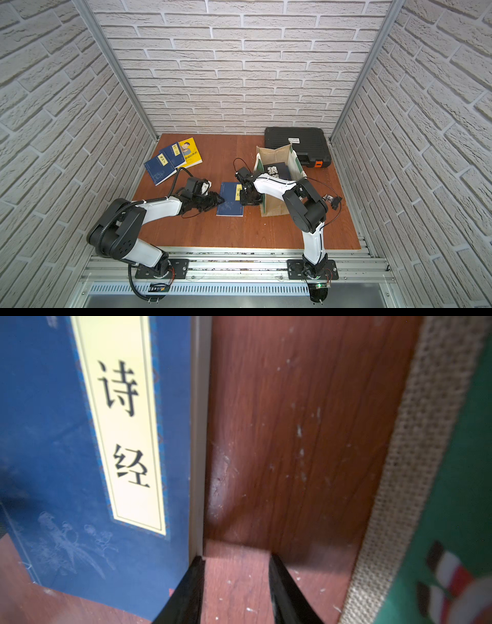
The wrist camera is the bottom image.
Which side would I find the canvas bag at column 415, row 449 on relative to my fingers, left or right? right
Give me the range from the camera to the canvas bag at column 415, row 449. The camera is 0.063 metres from the canvas bag at column 415, row 449.
My hand camera: how far up or down to the canvas bag at column 415, row 449 from my aim? Shift 0.065 metres up to line up.
